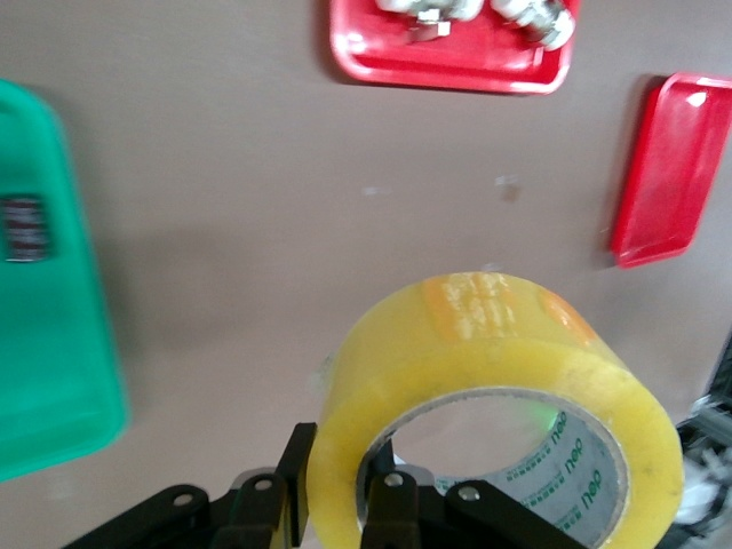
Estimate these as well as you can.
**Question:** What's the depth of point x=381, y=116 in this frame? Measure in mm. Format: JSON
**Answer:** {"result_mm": 495}

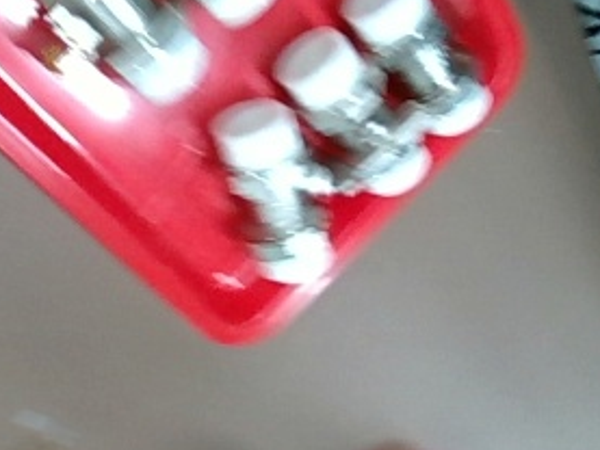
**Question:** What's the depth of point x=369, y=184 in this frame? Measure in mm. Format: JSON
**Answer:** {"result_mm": 514}

